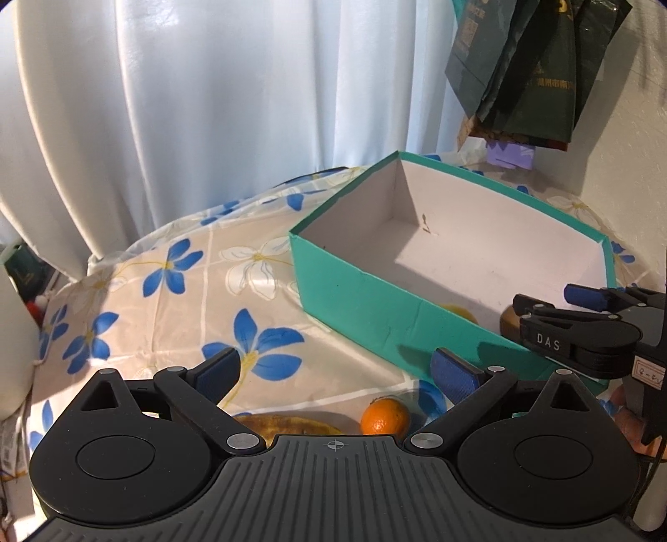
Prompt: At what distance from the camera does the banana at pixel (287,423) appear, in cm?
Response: 23.5 cm

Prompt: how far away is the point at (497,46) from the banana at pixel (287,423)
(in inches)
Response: 18.9 in

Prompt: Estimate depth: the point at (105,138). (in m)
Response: 0.348 m

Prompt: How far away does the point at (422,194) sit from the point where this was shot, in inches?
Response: 15.7 in

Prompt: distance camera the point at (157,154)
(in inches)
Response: 16.0 in

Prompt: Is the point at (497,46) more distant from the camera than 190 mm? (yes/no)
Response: yes

